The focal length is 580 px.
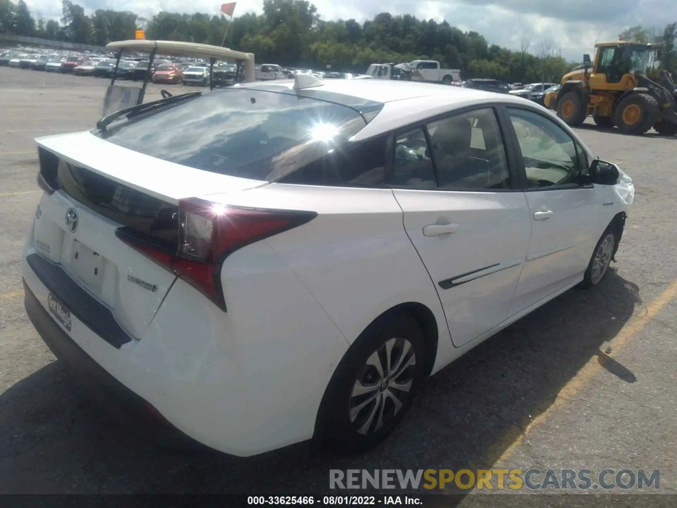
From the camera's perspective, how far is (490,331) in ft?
11.3

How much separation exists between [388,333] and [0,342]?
2.50 meters

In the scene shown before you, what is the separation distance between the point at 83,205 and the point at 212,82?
6.89 m

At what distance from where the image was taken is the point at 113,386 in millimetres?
2234

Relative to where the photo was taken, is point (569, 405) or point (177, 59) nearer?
point (569, 405)

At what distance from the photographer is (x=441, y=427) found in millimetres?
3066

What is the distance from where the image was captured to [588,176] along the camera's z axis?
4242mm

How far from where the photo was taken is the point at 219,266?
2008mm

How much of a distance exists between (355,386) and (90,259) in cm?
127

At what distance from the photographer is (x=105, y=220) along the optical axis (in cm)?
237

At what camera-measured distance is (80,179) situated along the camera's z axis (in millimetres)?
2553

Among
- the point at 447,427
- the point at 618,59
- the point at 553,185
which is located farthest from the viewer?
the point at 618,59

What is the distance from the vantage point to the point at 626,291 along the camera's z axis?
511 centimetres

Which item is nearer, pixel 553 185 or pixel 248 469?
pixel 248 469

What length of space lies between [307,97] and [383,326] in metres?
1.31

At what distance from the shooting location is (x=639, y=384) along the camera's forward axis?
142 inches

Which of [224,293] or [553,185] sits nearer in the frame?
[224,293]

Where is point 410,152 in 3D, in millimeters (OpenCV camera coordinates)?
(352, -496, 2820)

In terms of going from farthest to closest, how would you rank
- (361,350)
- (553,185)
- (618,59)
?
1. (618,59)
2. (553,185)
3. (361,350)

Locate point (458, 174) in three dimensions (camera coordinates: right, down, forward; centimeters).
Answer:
(65, -43, 312)

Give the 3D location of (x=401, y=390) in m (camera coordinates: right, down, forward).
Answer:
(0.31, 0.67, 2.85)

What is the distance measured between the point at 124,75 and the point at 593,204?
14.0 meters

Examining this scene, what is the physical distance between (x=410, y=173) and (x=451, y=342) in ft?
3.08
